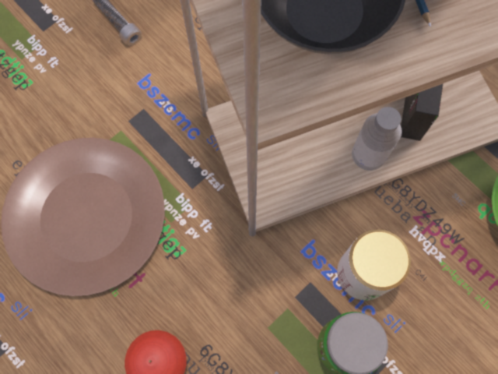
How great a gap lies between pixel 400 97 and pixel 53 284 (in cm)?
52.0

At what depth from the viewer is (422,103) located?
758 millimetres

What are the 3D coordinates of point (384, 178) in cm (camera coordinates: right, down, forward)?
(19.3, -1.3, 82.1)

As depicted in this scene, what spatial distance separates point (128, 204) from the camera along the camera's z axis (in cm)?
82.5

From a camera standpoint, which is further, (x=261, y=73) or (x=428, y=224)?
(x=428, y=224)

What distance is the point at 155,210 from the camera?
0.809m

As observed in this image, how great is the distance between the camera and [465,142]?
32.94 inches

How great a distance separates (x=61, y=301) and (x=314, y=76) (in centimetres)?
48.8

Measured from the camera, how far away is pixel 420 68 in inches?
20.32

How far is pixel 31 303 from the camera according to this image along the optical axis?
78.8cm

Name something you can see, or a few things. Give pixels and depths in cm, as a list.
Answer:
- jar [352,344]: 67.5 cm
- can [373,265]: 69.0 cm

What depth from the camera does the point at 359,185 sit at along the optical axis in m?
0.818

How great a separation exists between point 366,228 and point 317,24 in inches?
14.62

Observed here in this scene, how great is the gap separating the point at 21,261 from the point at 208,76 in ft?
1.249

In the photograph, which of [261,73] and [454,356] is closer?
[261,73]

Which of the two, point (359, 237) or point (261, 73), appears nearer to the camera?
point (261, 73)

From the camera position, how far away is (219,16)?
0.533 metres

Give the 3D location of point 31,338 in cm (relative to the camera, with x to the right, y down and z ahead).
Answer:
(-29.1, 20.2, 77.4)
